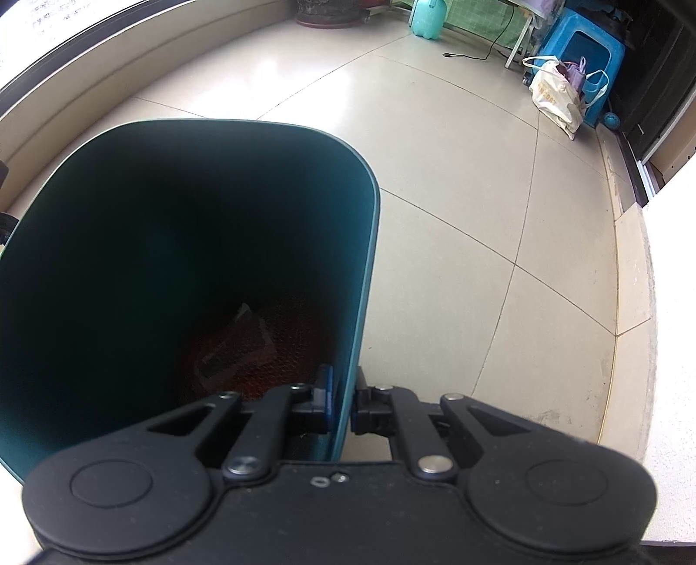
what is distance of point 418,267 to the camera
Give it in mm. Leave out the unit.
472
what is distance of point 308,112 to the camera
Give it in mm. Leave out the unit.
629
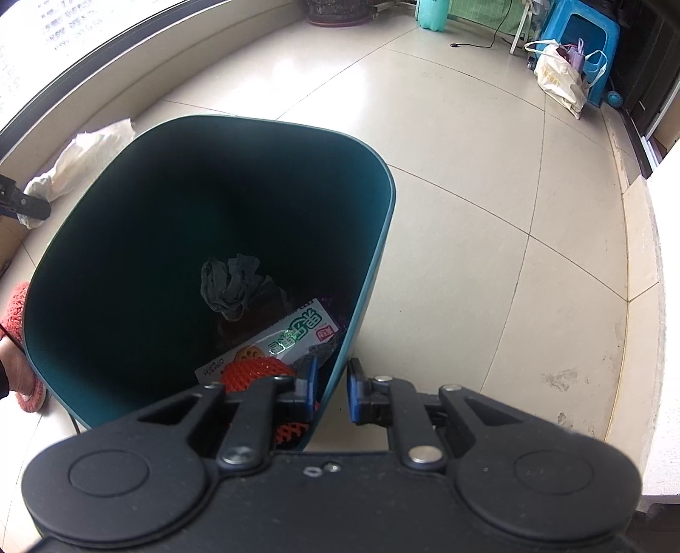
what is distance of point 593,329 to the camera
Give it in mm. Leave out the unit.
409
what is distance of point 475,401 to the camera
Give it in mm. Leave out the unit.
85
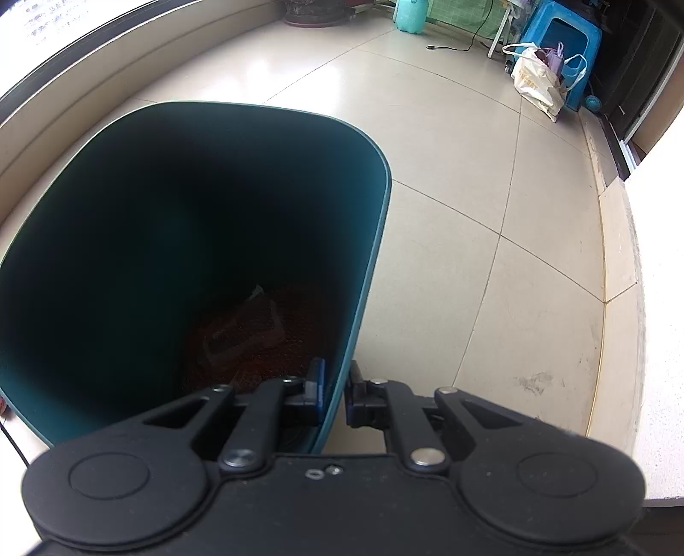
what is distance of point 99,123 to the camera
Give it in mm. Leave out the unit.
624
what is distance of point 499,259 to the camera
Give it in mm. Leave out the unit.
485
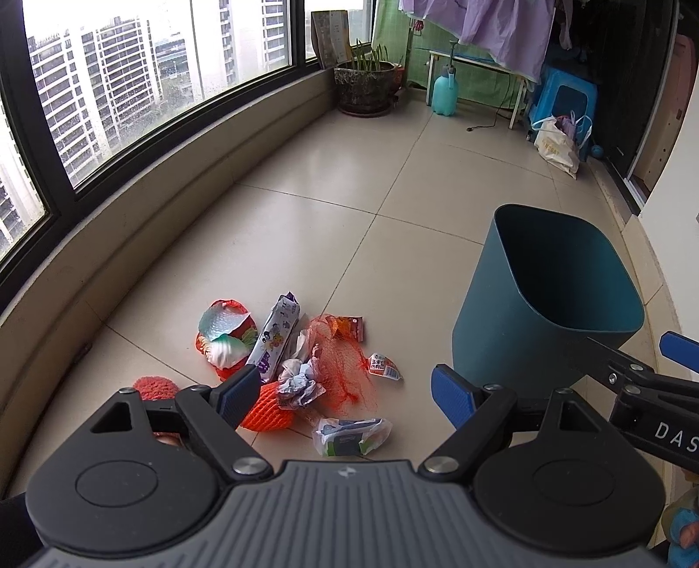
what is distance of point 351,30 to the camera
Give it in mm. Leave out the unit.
1460
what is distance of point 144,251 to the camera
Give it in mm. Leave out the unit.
719
